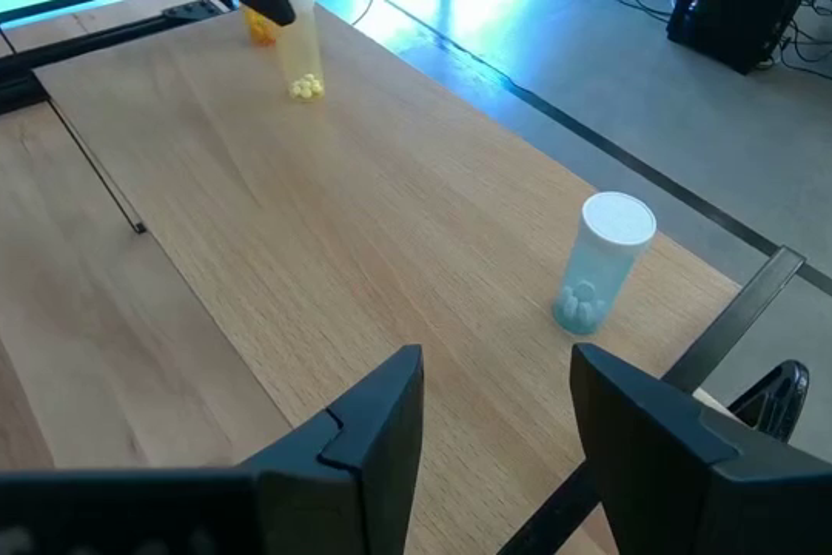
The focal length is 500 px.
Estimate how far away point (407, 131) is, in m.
0.294
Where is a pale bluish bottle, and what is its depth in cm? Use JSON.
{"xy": [618, 222], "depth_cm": 17.4}
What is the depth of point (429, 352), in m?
0.206
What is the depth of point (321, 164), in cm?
27.2
